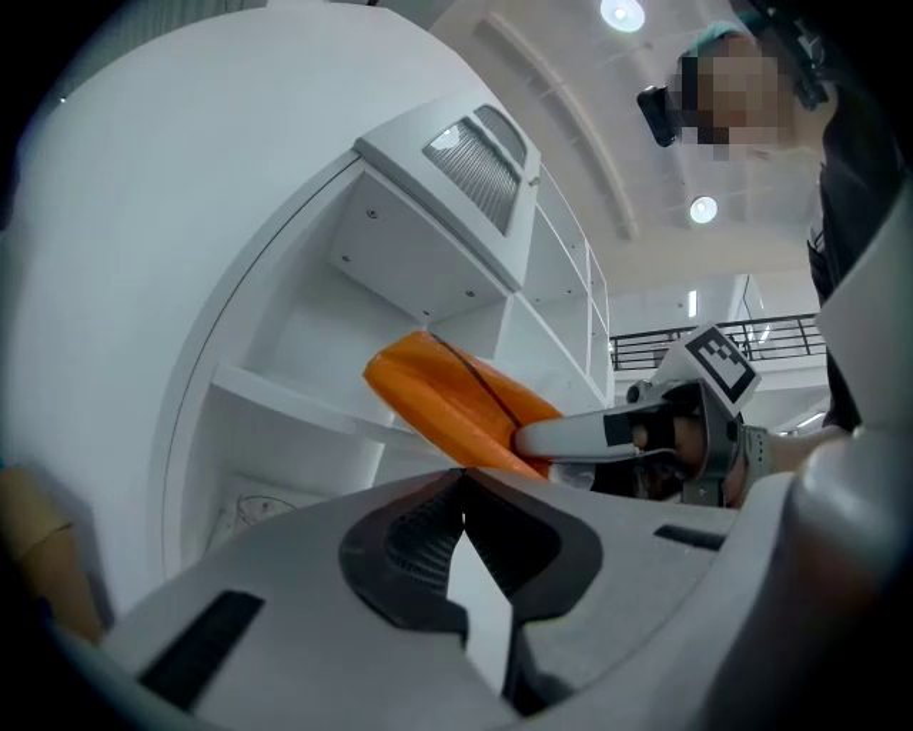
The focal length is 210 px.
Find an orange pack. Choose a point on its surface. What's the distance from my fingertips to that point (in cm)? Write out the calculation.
Where the fingertips would meet: at (472, 462), depth: about 11.0 cm
Orange pack: at (454, 403), depth: about 15.3 cm
Forward = object depth - fingertip depth = 15.3 - 11.0 = 4.3 cm
Right of the fingertips: about -1.1 cm
Down from the fingertips: about -2.5 cm
Straight-line distance = sqrt(forward^2 + right^2 + down^2) = sqrt(4.3^2 + (-1.1)^2 + (-2.5)^2) = 5.1 cm
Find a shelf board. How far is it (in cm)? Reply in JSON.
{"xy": [286, 400], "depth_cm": 13.2}
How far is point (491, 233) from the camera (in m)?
0.284
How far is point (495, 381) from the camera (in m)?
0.155
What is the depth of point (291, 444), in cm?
30.6
